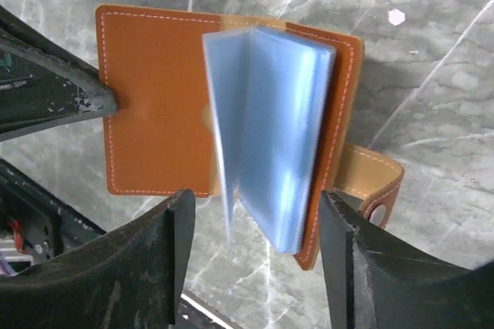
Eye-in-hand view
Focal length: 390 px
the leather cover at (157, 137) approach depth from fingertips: 5.9 cm
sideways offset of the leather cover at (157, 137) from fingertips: 5.6 cm to the left
